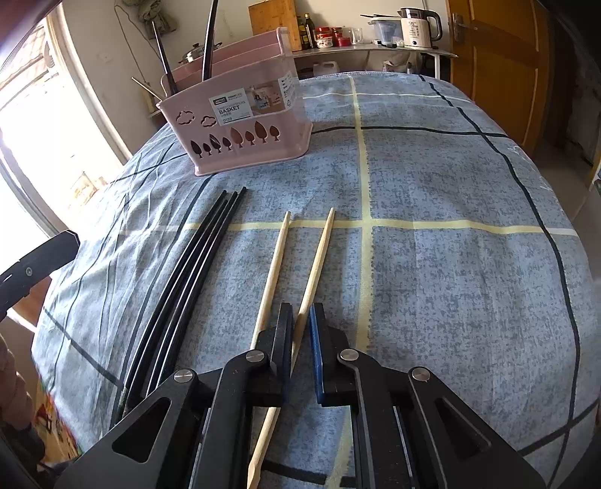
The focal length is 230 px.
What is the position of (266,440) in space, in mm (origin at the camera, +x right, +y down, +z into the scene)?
(-16, 96, 88)

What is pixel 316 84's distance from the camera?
0.39m

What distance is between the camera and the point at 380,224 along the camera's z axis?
0.15 metres

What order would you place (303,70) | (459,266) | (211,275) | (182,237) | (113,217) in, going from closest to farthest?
(459,266)
(211,275)
(182,237)
(113,217)
(303,70)

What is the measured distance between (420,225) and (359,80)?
0.41 m

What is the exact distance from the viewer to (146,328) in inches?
5.71

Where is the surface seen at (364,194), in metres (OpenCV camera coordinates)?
(0.051, -0.046, 0.173)

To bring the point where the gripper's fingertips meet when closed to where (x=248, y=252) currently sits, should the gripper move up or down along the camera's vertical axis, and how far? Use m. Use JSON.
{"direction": "up", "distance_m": 0.037}

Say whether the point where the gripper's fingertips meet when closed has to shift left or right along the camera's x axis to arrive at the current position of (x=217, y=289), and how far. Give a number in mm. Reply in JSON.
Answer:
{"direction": "left", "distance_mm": 59}

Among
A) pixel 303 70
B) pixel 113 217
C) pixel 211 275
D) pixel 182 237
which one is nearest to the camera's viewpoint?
pixel 211 275

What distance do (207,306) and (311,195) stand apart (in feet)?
0.38

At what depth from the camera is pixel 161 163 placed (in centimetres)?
32.9

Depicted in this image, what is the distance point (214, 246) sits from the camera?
176 mm

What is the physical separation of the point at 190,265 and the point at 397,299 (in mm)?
155

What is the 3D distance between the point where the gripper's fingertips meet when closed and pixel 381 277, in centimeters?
5.2

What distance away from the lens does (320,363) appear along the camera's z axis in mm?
76

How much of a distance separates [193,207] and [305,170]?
11.8cm

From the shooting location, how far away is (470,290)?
110mm

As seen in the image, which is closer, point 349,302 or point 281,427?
point 281,427

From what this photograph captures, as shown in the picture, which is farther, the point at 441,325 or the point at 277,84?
the point at 277,84

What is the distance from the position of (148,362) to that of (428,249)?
0.21m

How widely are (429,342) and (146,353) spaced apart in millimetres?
188

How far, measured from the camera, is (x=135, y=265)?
0.19 meters

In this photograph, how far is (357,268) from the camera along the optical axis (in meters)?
0.14

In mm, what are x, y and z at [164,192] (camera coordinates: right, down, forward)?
(-174, -79, 257)

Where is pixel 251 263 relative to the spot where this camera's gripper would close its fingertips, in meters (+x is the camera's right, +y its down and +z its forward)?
(-0.035, -0.029, 0.031)
